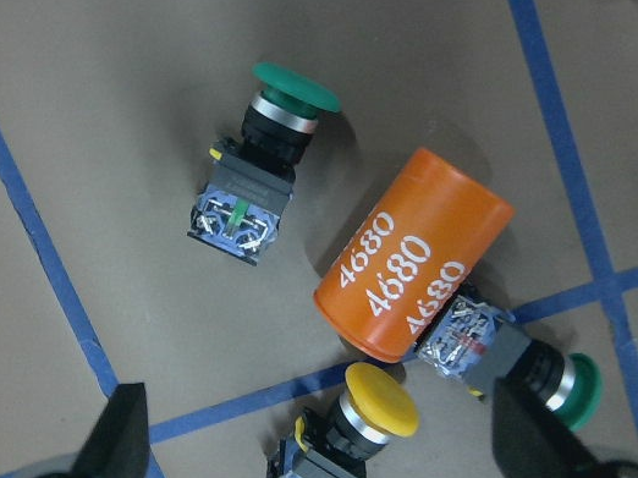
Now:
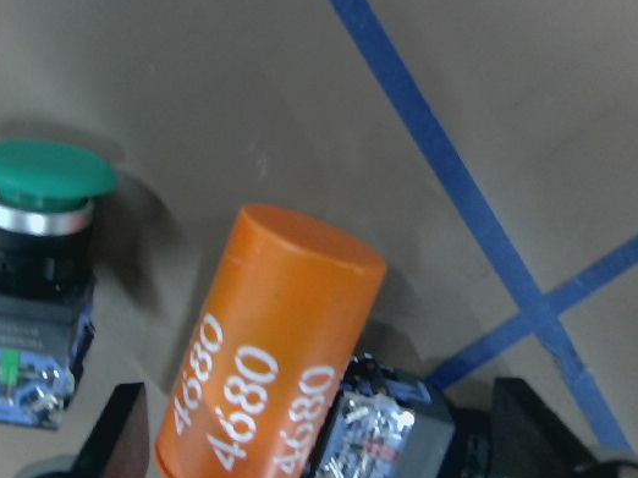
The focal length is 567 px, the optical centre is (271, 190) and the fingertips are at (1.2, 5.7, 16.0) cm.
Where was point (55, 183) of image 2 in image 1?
[308, 94]
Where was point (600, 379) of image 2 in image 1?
out of view
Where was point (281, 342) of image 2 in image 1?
[437, 238]
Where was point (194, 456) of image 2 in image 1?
[352, 302]
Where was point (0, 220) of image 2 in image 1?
[265, 111]
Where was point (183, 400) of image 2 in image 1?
[351, 265]
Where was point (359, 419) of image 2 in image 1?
[464, 316]
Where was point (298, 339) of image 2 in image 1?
[449, 239]
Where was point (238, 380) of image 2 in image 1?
[399, 257]
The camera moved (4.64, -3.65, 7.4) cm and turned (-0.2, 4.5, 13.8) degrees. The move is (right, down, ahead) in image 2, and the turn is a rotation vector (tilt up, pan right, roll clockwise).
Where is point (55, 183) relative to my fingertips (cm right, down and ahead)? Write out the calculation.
Same point in image 1: (308, 94)
Lens distortion: small
Without the rotation = (308, 94) rotated by (0.2, -4.5, -13.8) degrees = (240, 91)
Parallax in x = 240 - 55 = 185 px
Pixels from centre = 240 - 271 = -31 px
Depth = (focal length · move right - pixels from centre · move ahead) / parallax = (567 · 4.64 - (-31) · 7.4) / 185 = (2630.88 - (-229.4)) / 185 = 2860.28 / 185 = 15.5 cm
Right of the camera = (x - centre x) · depth / focal length = (55 - 271) · 15.5 / 567 = -5.9 cm
Down from the camera = (y - centre y) · depth / focal length = (183 - 190) · 15.5 / 567 = -0.2 cm
From the fingertips = (right, down, depth) - fingertips = (-5.9, -0.2, 15.5) - (1.2, 5.7, 16.0) = (-7.1, -5.9, -0.5) cm
Would closing now pinch that exact spot? no
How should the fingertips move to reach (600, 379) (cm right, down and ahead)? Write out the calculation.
Same point in image 1: out of view, so can't triangulate
Depth ≈ 21.3 cm
Right of the camera = (x - centre x) · depth / focal length = (600 - 271) · 21.3 / 567 = 12.4 cm
Down from the camera = (y - centre y) · depth / focal length = (379 - 190) · 21.3 / 567 = 7.1 cm
From the fingertips = (right, down, depth) - fingertips = (12.4, 7.1, 21.3) - (1.2, 5.7, 16.0) = (11.2, 1.4, 5.3) cm
Would closing now pinch that exact spot? no
